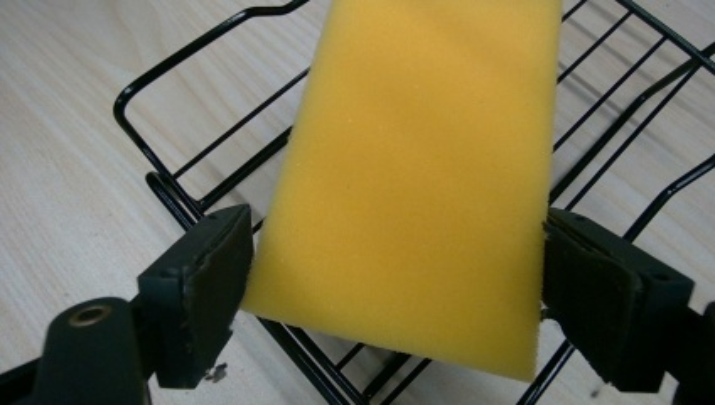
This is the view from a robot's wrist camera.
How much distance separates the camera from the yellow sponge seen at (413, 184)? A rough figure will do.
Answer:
About 3 in.
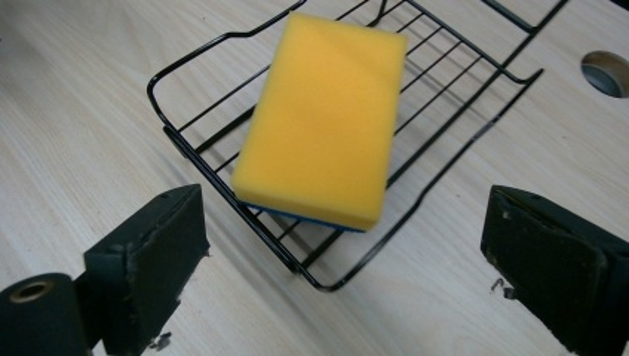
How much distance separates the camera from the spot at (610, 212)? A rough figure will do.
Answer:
About 9 in.
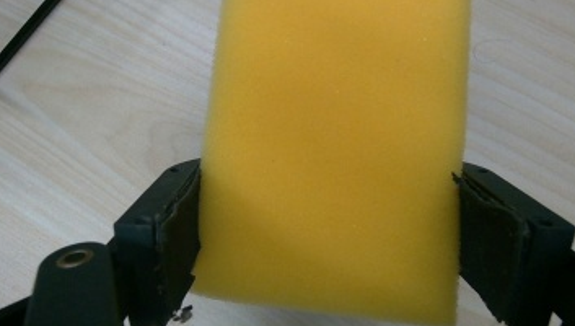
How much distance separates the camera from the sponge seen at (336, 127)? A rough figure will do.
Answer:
About 4 in.
